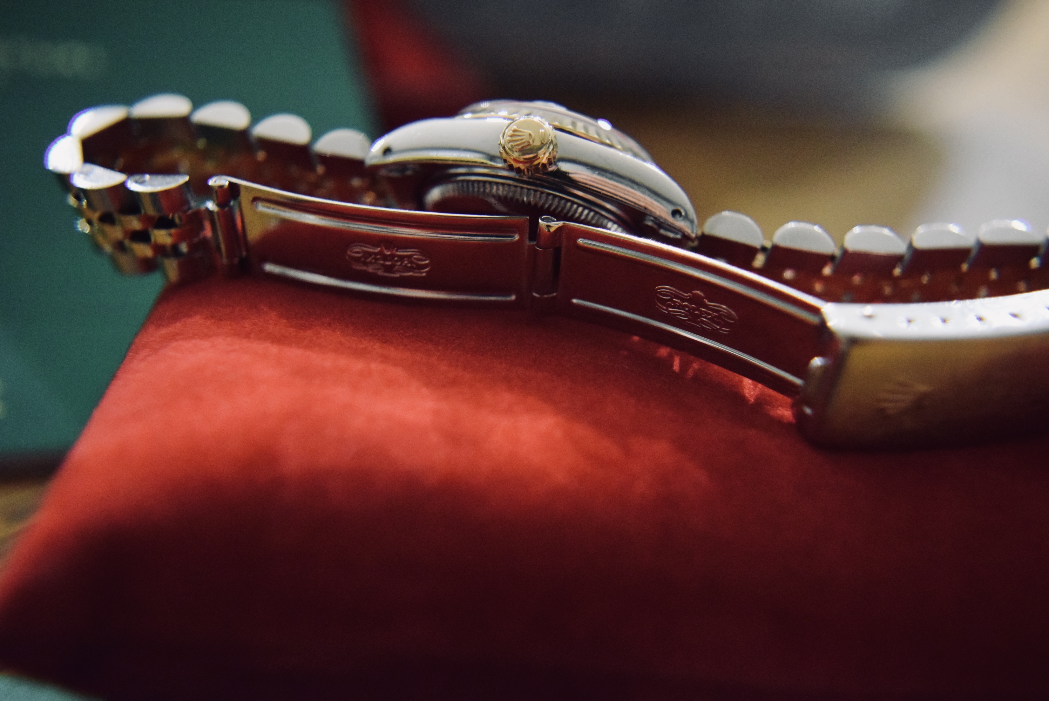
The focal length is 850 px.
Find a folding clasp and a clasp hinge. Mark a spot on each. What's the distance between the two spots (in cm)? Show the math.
Folding clasp: pixel (386, 248), depth ≈ 8.1 cm
Clasp hinge: pixel (546, 264), depth ≈ 8.1 cm
Difference across the image ≈ 1.5 cm
Depth difference = 8.1 − 8.1 = 0.0 cm
Distance = √(difference across the image² + depth difference²) = √(1.5² + 0.0²) = 1.5 cm
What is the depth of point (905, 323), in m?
0.069
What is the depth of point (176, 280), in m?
0.090
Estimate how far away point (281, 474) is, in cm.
7.0
